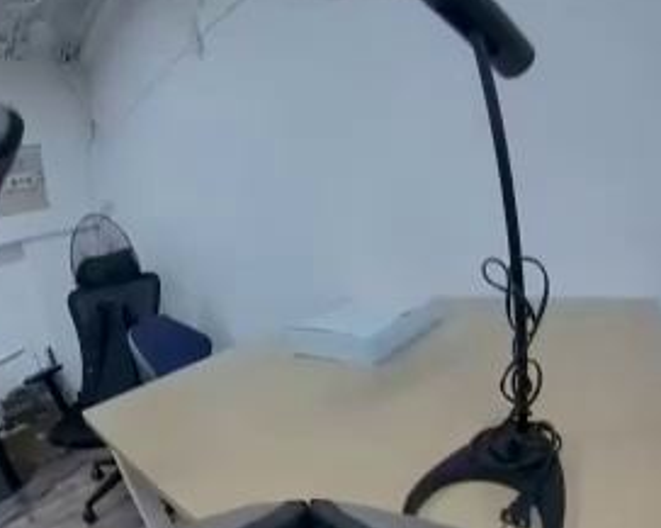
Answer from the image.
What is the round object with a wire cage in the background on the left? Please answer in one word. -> Fan
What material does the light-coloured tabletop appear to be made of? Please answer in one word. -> Wood
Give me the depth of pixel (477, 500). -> Approximately 29.3 centimeters.
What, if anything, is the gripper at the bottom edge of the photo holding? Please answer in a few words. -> Nothing visible
